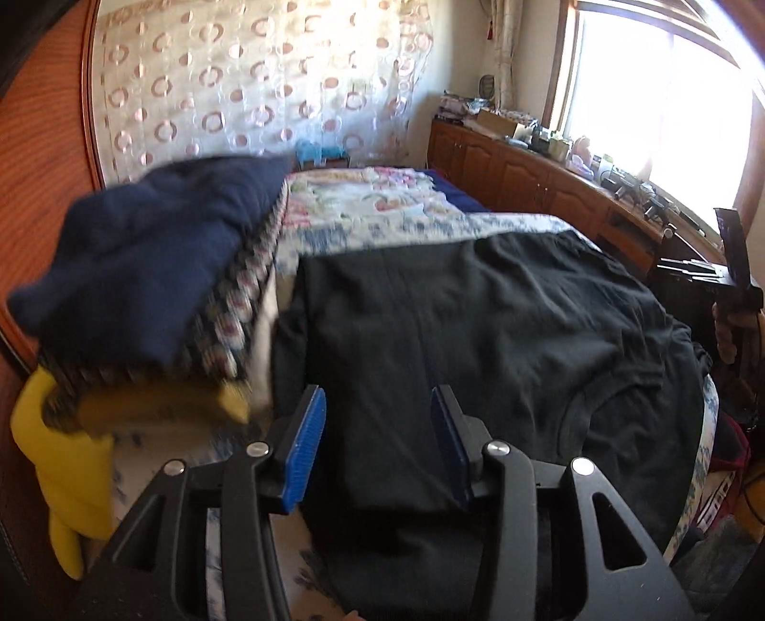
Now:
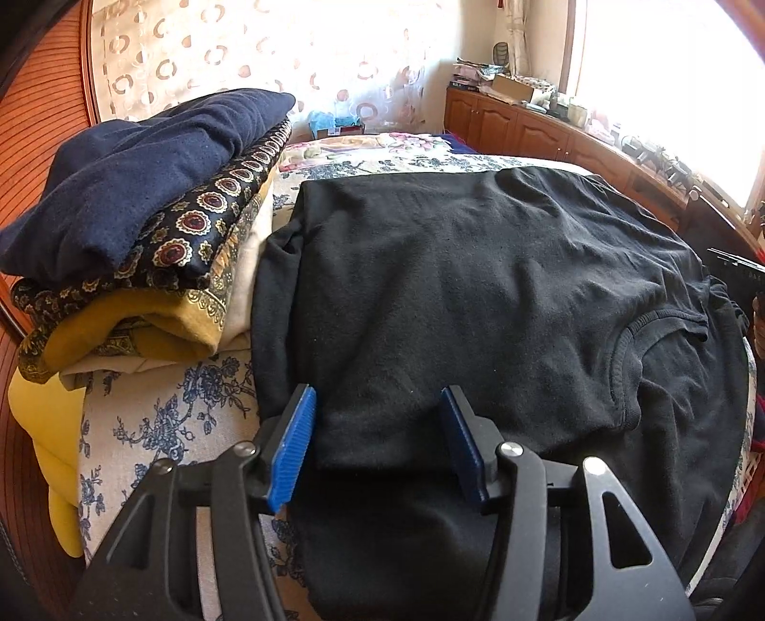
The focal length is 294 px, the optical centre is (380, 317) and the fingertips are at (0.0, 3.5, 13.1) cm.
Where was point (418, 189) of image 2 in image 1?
[405, 266]
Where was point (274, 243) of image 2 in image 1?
[283, 325]
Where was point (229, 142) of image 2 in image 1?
[241, 228]
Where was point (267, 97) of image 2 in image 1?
[270, 169]
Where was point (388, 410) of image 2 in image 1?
[385, 463]
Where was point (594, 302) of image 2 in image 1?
[551, 374]
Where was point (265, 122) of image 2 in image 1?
[269, 198]
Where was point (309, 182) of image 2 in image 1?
[309, 258]
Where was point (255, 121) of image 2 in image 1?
[261, 201]
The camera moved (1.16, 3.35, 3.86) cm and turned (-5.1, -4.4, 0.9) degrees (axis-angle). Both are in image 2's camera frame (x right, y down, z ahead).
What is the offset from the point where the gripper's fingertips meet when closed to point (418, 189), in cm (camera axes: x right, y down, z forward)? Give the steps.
Same point in image 1: (405, 266)
Lens distortion: too large to triangulate
Depth by eye ~ 22.1 cm
Right of the camera ~ 3.1 cm
Down from the camera ~ -10.3 cm
From the fingertips = (right, down, depth) - fingertips = (3.1, -10.3, 22.1) - (0.0, 3.5, 13.1) = (3.1, -13.8, 9.0) cm
Is that point where the fingertips would close? no
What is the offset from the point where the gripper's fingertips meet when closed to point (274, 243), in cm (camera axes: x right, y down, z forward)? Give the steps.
Same point in image 1: (283, 325)
Lens distortion: too large to triangulate
Depth by eye ~ 17.3 cm
Right of the camera ~ -6.7 cm
Down from the camera ~ -4.7 cm
From the fingertips = (right, down, depth) - fingertips = (-6.7, -4.7, 17.3) - (0.0, 3.5, 13.1) = (-6.7, -8.2, 4.2) cm
Is that point where the fingertips would close? no
